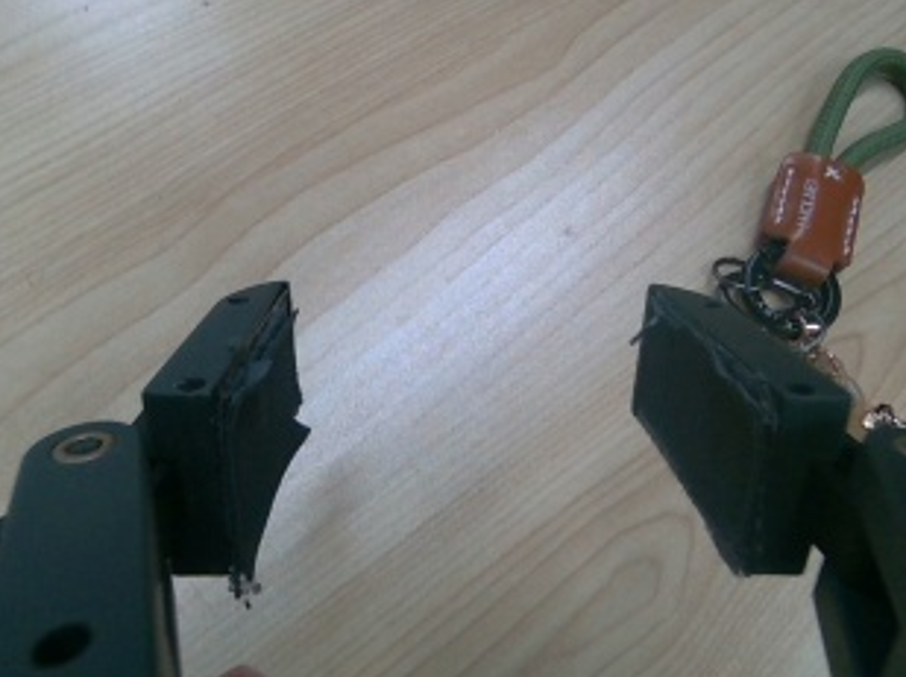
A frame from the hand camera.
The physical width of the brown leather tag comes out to 2.4cm.
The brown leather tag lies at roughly 18.2cm from the camera.
